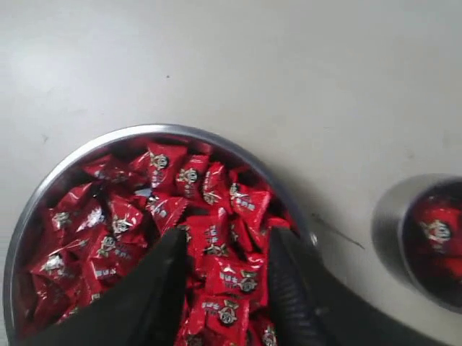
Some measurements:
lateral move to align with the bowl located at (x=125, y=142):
left: 7.5 cm
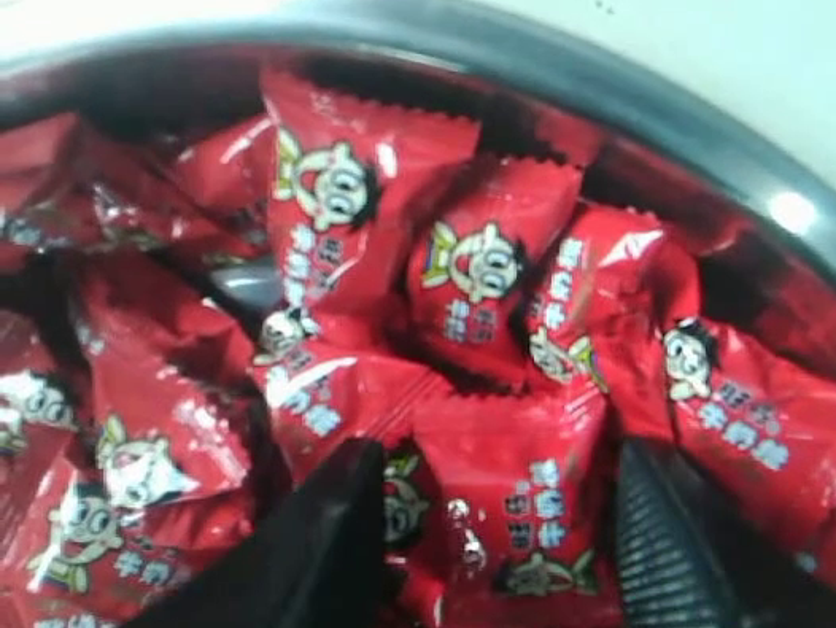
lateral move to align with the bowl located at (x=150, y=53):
left: 4.6 cm
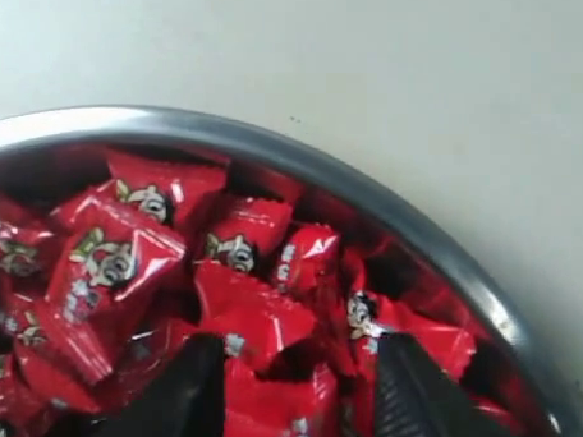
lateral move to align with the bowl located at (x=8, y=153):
left: 7.1 cm
